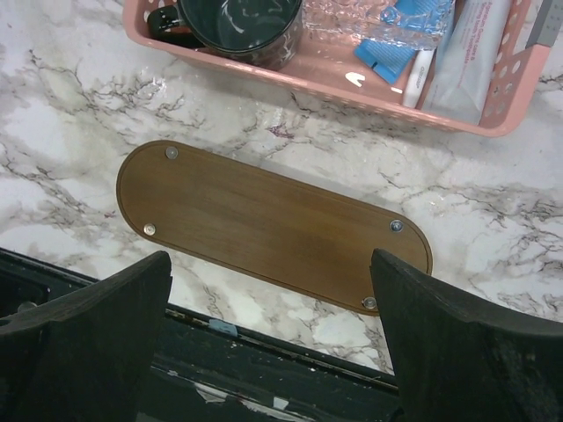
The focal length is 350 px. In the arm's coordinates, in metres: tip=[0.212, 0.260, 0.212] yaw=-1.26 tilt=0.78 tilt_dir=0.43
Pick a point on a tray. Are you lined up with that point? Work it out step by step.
Tray: pixel (273, 225)
Spot straight below the gripper: (301, 216)
Gap right in the picture ≈ -0.027 m
Gap up in the picture ≈ -0.008 m
Picture right, in the arm's axes = (cos(yaw), sin(yaw)) = (cos(-1.26), sin(-1.26)) = (0.306, -0.952)
Picture up, in the arm's axes = (-sin(yaw), cos(yaw)) = (0.952, 0.306)
Move = gap right × picture right + gap up × picture up = -0.027 × (0.306, -0.952) + (-0.008) × (0.952, 0.306) = (-0.016, 0.023) m
Goal = tip + move = (0.212, 0.260) + (-0.016, 0.023) = (0.196, 0.283) m
Distance to move = √((-0.016)² + 0.023²) = 0.028 m
Lined up (within 0.02 m)? 0.028 ≥ 0.02, so no
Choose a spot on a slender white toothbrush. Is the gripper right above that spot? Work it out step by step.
Slender white toothbrush: pixel (418, 74)
Spot straight below the gripper: (301, 216)
Gap right in the picture ≈ 0.106 m
Gap up in the picture ≈ 0.126 m
Picture right, in the arm's axes = (cos(yaw), sin(yaw)) = (cos(-1.26), sin(-1.26)) = (0.306, -0.952)
Picture up, in the arm's axes = (-sin(yaw), cos(yaw)) = (0.952, 0.306)
Move = gap right × picture right + gap up × picture up = 0.106 × (0.306, -0.952) + 0.126 × (0.952, 0.306) = (0.152, -0.062) m
Goal = tip + move = (0.212, 0.260) + (0.152, -0.062) = (0.364, 0.198) m
Distance to move = √(0.152² + (-0.062)²) = 0.164 m
Lined up (within 0.02 m)? 0.164 ≥ 0.02, so no
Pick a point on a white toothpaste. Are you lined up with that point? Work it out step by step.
White toothpaste: pixel (480, 53)
Spot straight below the gripper: (301, 216)
Gap right in the picture ≈ 0.145 m
Gap up in the picture ≈ 0.130 m
Picture right, in the arm's axes = (cos(yaw), sin(yaw)) = (cos(-1.26), sin(-1.26)) = (0.306, -0.952)
Picture up, in the arm's axes = (-sin(yaw), cos(yaw)) = (0.952, 0.306)
Move = gap right × picture right + gap up × picture up = 0.145 × (0.306, -0.952) + 0.130 × (0.952, 0.306) = (0.168, -0.098) m
Goal = tip + move = (0.212, 0.260) + (0.168, -0.098) = (0.380, 0.162) m
Distance to move = √(0.168² + (-0.098)²) = 0.194 m
Lined up (within 0.02 m)? 0.194 ≥ 0.02, so no
